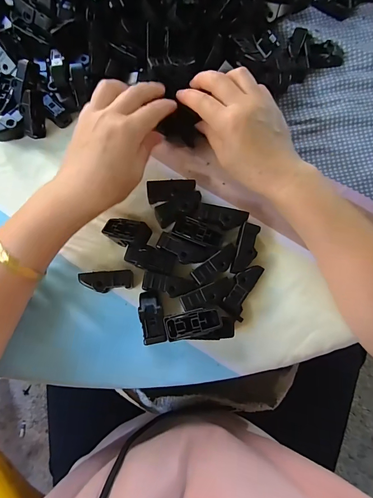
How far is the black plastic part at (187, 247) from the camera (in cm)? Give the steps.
Edge pixels: (157, 241), (209, 257)
Real span ≈ 5.3 cm
Span in the image = √((209 - 157)² + (257 - 241)²) = 54 px
Focal length ≈ 320 px
Distance from the camera = focal length × real span / span in the image = 320 × 5.3 / 54 = 31.4 cm
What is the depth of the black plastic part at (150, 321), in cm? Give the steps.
Edge pixels: (147, 291), (157, 343)
Real span ≈ 5.0 cm
Span in the image = √((157 - 147)² + (343 - 291)²) = 53 px
Distance from the camera = focal length × real span / span in the image = 320 × 5.0 / 53 = 30.2 cm
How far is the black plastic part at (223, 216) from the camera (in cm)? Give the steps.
Edge pixels: (198, 210), (247, 219)
Real span ≈ 5.0 cm
Span in the image = √((247 - 198)² + (219 - 210)²) = 50 px
Distance from the camera = focal length × real span / span in the image = 320 × 5.0 / 50 = 32.0 cm
